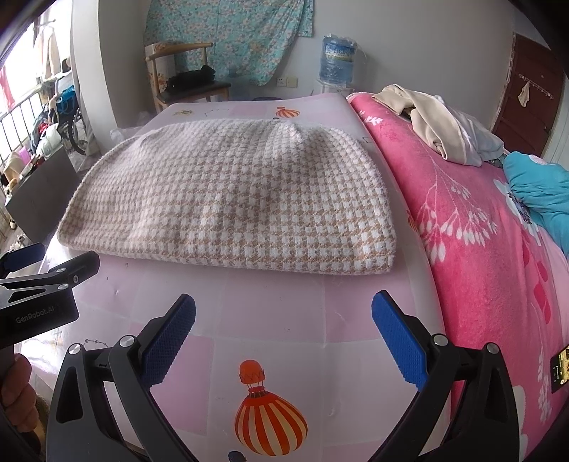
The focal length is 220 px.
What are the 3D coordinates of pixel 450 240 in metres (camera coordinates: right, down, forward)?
(0.221, 0.007, 0.226)

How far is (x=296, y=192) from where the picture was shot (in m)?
0.241

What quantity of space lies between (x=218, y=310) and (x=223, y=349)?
0.039 meters

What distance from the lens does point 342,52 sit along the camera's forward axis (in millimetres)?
1097

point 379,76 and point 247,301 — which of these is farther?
point 379,76

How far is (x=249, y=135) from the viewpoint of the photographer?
28.9cm

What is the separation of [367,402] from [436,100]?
68.3 centimetres

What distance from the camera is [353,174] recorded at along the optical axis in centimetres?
25.5

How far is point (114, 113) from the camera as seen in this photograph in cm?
100.7

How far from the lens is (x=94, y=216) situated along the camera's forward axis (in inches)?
9.09

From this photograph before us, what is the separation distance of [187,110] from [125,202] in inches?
17.50

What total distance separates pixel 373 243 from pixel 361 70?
1.891 m

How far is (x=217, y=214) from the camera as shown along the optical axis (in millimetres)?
209

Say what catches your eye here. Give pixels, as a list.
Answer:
- bright pink floral blanket [480,267]

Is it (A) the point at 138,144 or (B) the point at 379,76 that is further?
(B) the point at 379,76

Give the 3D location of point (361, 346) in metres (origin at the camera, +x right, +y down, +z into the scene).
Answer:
(0.074, 0.103, 0.175)

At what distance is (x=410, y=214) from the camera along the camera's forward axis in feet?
0.880

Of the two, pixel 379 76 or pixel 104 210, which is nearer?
pixel 104 210
